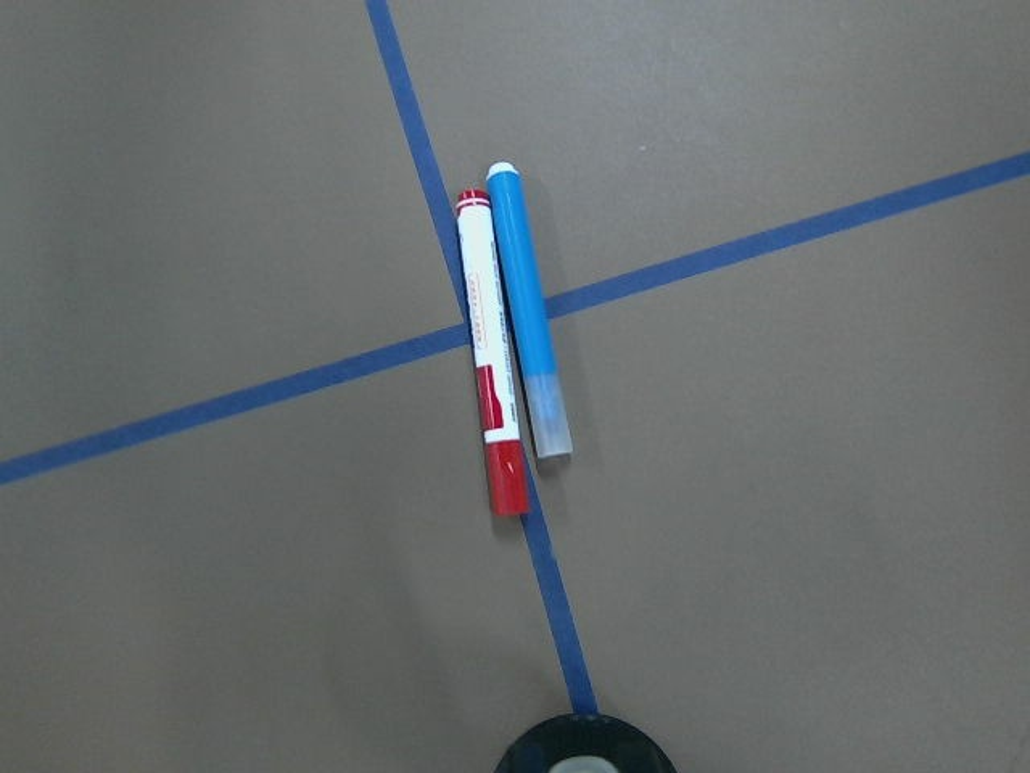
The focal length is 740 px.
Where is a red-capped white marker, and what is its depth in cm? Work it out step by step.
Pixel: (494, 382)
Opposite edges: (471, 188), (511, 514)
Span in the image = √((511 − 471)² + (514 − 188)²) = 328 px
Physical span ≈ 14.5 cm
Depth = focal length × physical span ÷ span in the image = 740 × 14.5 ÷ 328 = 32.7 cm
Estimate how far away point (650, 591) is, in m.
0.313
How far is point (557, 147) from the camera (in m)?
0.348
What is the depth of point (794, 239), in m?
0.333
